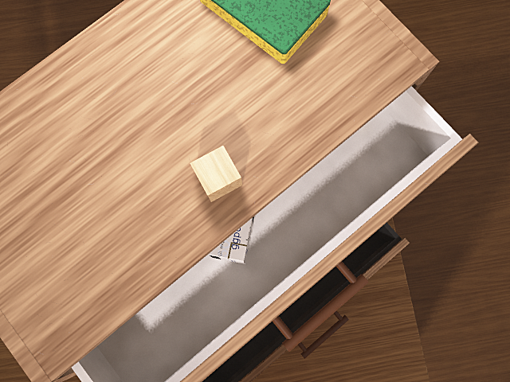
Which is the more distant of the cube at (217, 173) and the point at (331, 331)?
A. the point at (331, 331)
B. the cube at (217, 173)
A
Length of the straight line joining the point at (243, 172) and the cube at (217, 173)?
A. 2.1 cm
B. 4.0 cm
B
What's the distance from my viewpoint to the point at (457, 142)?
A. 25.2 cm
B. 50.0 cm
B
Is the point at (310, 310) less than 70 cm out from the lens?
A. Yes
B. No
B
